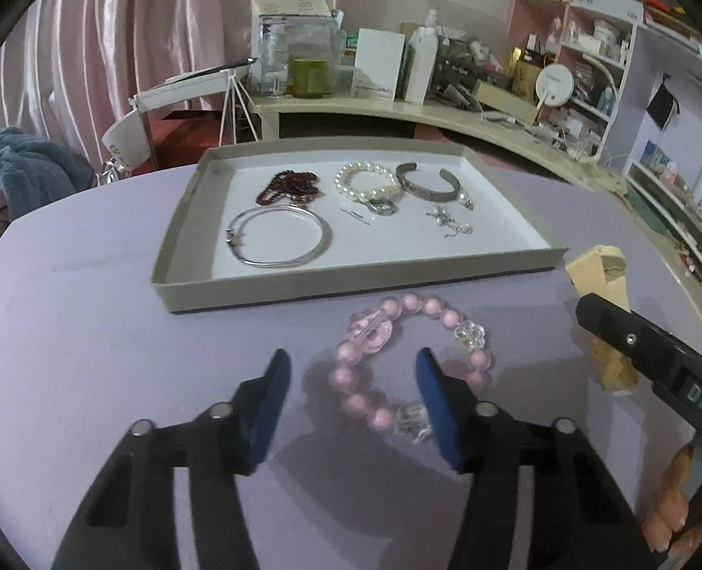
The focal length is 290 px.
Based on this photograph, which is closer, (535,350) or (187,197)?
(535,350)

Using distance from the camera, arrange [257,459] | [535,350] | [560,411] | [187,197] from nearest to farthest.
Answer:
[257,459], [560,411], [535,350], [187,197]

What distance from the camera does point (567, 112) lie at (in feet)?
2.06

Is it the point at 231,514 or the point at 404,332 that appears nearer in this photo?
the point at 231,514

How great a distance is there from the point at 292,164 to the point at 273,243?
0.12 meters

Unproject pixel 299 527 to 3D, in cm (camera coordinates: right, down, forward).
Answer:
(-2.2, 10.0, 8.5)

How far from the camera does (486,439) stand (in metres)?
0.06

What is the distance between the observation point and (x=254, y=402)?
7.8 cm

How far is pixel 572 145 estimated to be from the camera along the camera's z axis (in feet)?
1.97

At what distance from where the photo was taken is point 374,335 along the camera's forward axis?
14.7 cm

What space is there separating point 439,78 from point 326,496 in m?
1.00

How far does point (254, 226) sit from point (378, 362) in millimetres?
134

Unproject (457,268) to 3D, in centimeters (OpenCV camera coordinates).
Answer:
(6.6, -1.0, 16.9)

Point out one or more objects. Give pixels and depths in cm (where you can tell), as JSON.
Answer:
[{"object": "pink bead bracelet", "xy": [402, 354]}, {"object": "beige desk", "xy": [402, 108], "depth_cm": 56.1}, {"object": "grey tray", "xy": [184, 243], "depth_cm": 17.0}, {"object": "watch", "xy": [602, 271]}]

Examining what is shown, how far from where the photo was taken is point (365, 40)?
477mm

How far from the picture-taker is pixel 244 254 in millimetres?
182

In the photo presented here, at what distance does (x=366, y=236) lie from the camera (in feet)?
0.67

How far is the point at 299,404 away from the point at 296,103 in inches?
22.72
